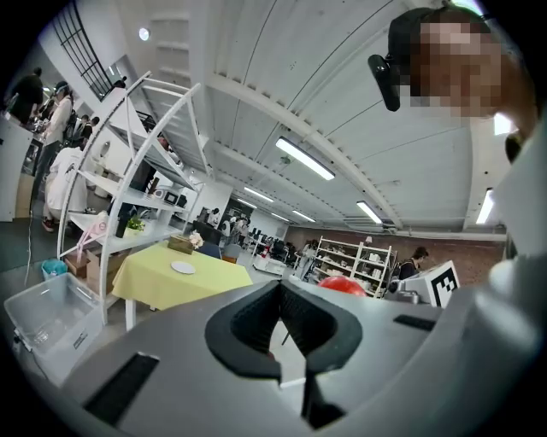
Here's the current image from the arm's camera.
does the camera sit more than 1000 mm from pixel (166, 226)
Yes.

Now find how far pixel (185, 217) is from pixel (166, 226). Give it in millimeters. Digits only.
4253

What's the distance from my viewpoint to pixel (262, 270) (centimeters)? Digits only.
411.5

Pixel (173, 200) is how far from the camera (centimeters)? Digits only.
170.3

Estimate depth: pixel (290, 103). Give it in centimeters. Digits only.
148.4

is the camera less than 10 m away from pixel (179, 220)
Yes.

